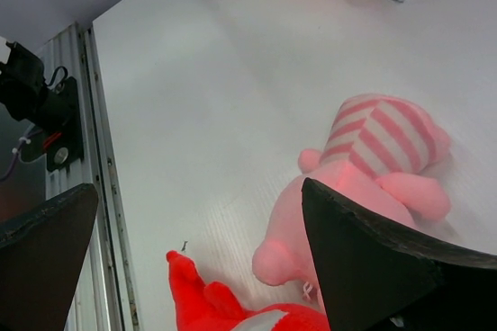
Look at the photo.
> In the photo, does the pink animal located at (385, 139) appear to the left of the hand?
no
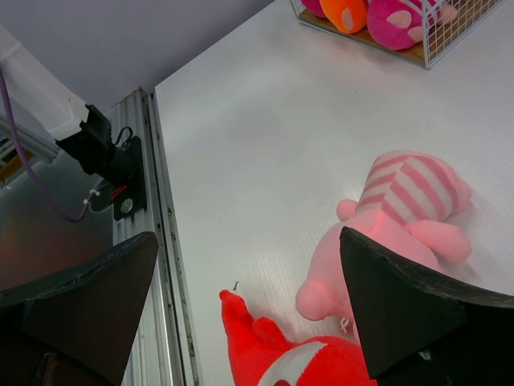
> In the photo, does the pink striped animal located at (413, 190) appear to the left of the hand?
no
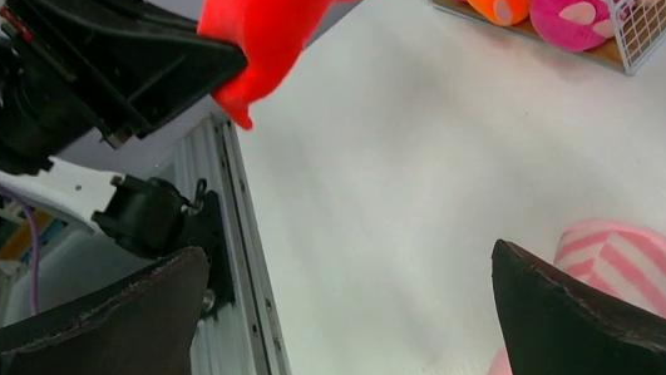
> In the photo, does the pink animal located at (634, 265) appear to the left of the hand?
no
